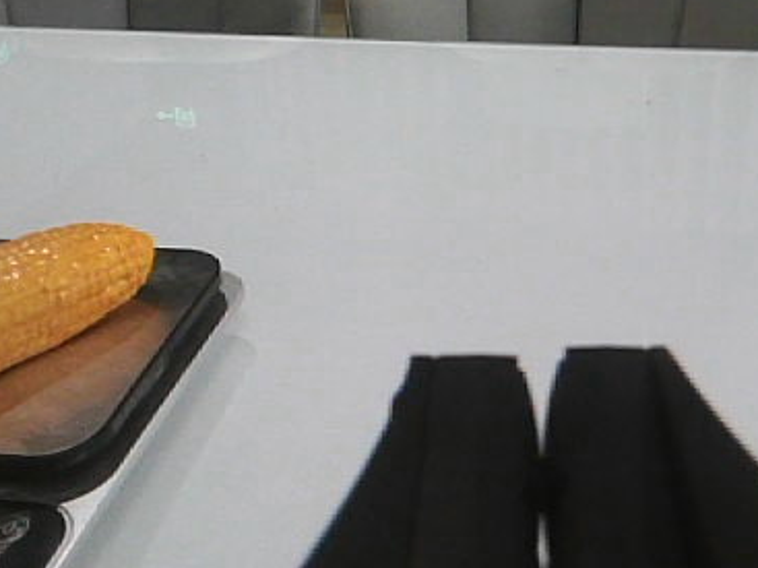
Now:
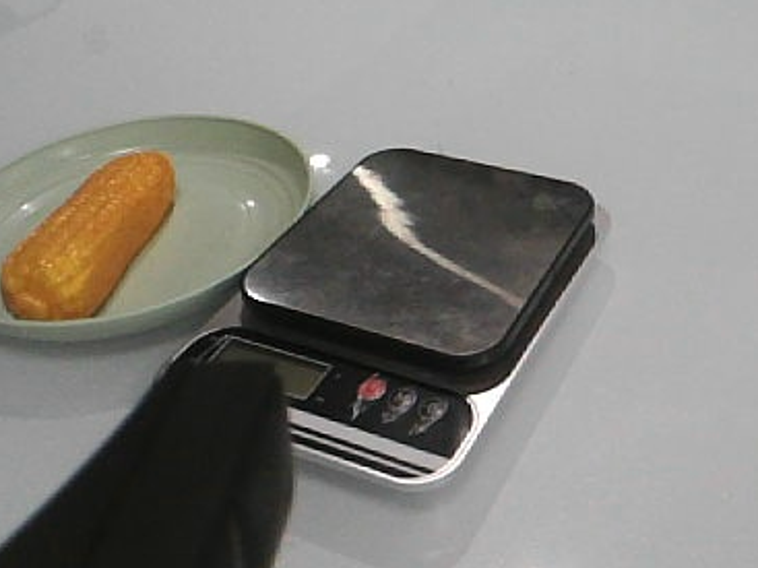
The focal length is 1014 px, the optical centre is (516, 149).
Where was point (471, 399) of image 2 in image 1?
[64, 508]
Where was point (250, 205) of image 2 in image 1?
out of view
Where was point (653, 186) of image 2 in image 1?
[299, 253]
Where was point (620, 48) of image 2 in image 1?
[259, 127]
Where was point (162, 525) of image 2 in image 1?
on the gripper
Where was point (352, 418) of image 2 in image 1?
out of view
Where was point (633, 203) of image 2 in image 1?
[276, 272]
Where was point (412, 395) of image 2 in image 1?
out of view
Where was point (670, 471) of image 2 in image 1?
hidden
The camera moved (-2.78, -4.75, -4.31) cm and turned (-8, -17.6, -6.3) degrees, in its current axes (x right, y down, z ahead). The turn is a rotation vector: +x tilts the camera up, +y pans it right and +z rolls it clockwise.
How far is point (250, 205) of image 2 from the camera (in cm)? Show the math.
In image 1: out of view, so can't triangulate
Depth by eye ≈ 58.4 cm
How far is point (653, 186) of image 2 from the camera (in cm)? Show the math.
In image 1: (299, 253)
Lens distortion: small
Corrected for the turn = (299, 253) rotated by (8, 17.6, 6.3) degrees = (612, 103)
Shift in y = 103 − 186 = -83 px
Pixels from centre = 103 − 149 = -46 px
Depth = (focal length × move down − pixels from centre × move ahead) / shift = (1014 × (-4.75) − (-46) × (-4.31)) / (-83) = (-4816.5 − 198.26) / (-83) = -5014.76 / (-83) = 60.4 cm
